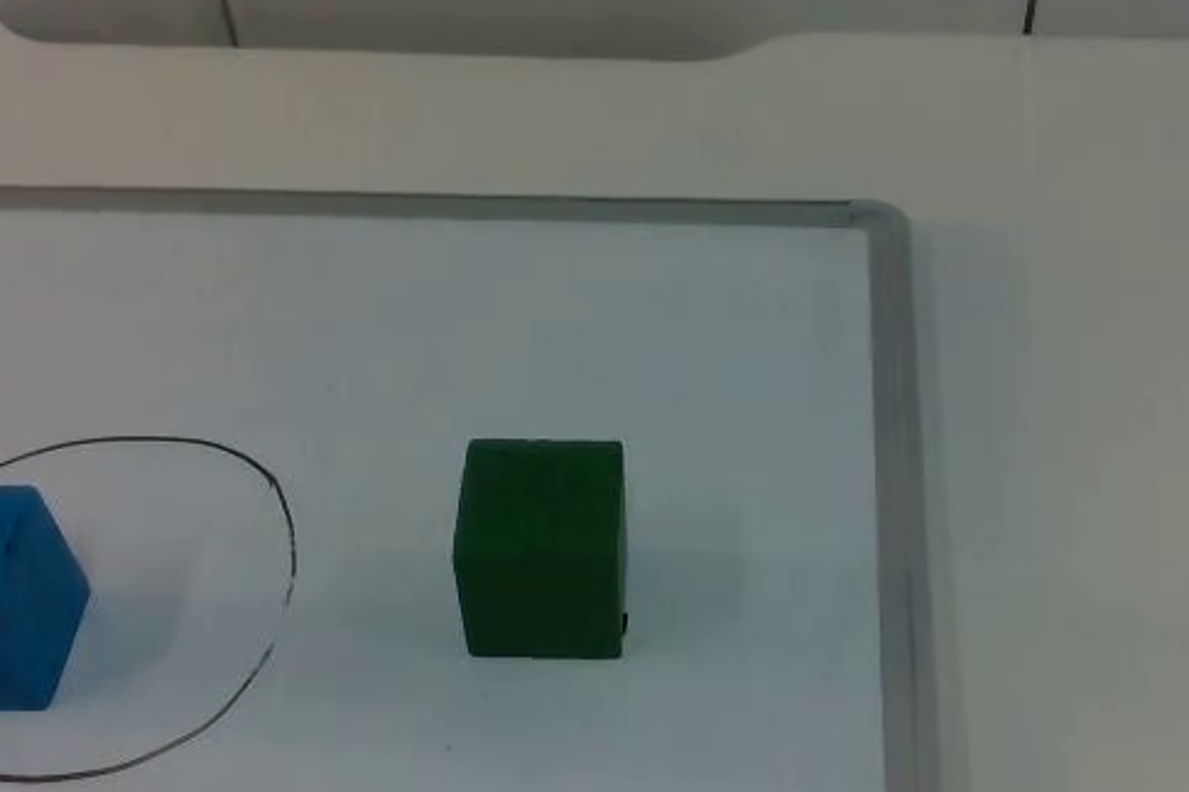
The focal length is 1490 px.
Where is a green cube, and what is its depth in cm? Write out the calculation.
Location: (543, 518)
Edges: (539, 442), (539, 655)
Apparent size = 655 - 442 = 213 px
Real size: about 6.6 cm
Depth = focal length * real size / apparent size = 1490 * 6.6 / 213 = 46.2 cm
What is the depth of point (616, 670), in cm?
46.6
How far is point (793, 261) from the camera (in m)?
0.592
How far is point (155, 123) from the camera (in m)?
0.680
